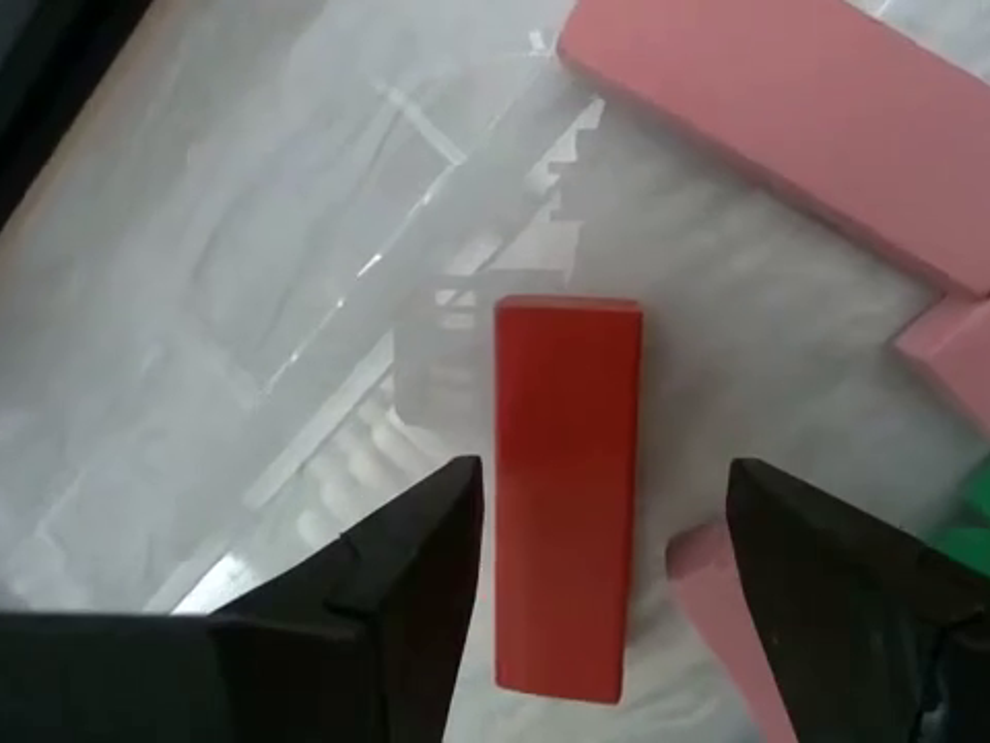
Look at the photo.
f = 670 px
How far is the red block at (x=568, y=339) from me, looking through this camera? Roughly is fine.
11 cm.
Does the red block at (x=568, y=339) measure less than 5 cm from side to side?
Yes.
Quick one: depth of the pink block at (x=852, y=116)? Roughly is fine.
10 cm.
